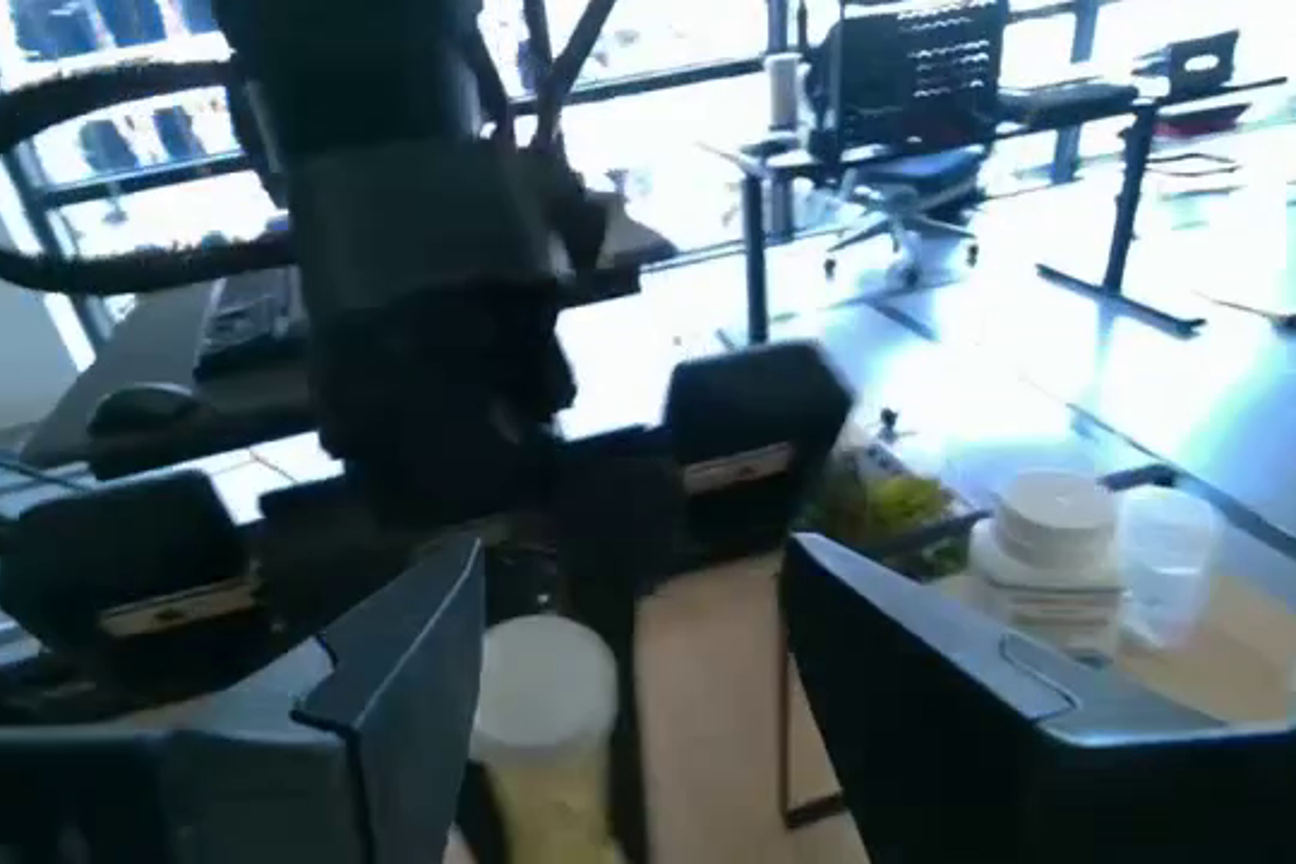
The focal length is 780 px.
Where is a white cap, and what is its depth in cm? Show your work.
Pixel: (1054, 517)
Endpoints: (1054, 471), (1054, 567)
Apparent size = 567 − 471 = 96 px
Physical size ≈ 3.7 cm
Depth = focal length × physical size / apparent size = 780 × 3.7 / 96 = 30.1 cm
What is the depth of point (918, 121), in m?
2.027
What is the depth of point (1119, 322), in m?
2.611
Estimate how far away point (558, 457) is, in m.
0.179
